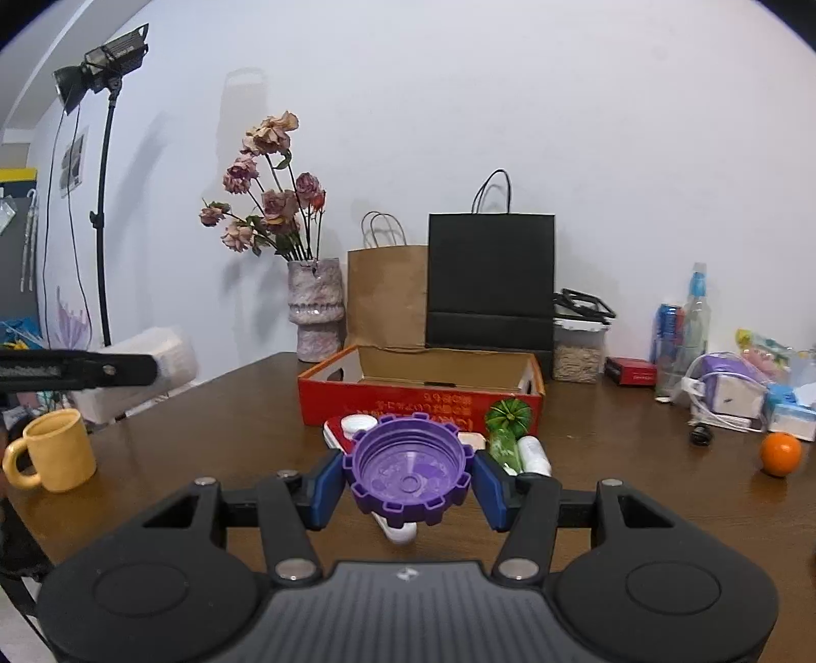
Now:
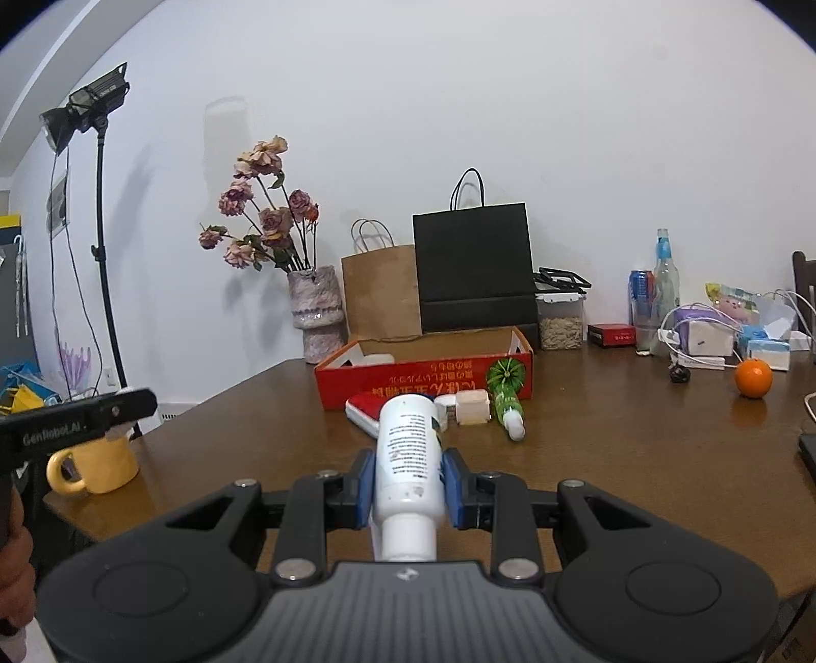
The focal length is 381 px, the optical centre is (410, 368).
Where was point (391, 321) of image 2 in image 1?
[393, 327]
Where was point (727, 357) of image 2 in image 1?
[752, 420]
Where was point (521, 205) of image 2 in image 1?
[551, 218]
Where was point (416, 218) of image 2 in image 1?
[433, 217]
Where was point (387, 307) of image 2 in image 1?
[390, 311]
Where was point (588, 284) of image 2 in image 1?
[613, 314]
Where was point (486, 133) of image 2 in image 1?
[520, 134]
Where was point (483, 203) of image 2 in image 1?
[509, 209]
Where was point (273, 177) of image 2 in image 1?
[280, 157]
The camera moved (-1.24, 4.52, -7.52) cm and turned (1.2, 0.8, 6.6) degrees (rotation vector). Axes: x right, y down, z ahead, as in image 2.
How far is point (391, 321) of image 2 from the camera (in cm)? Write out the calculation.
Same point in image 1: (393, 327)
Lens distortion: small
With the camera's turn undone = (393, 327) rotated by (-1.2, -0.8, -6.6) degrees = (384, 338)
Parallax in y = 338 − 321 = 17 px
Pixels from centre = 338 − 368 = -30 px
Depth = (focal length × move down − pixels from centre × move ahead) / parallax = (381 × 4.52 − (-30) × (-7.52)) / 17 = (1722.12 − 225.6) / 17 = 1496.52 / 17 = 88.0 cm
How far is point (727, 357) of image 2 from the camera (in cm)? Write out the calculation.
Same point in image 1: (752, 420)
Lens distortion: too large to triangulate
Estimated depth ≈ 50.4 cm
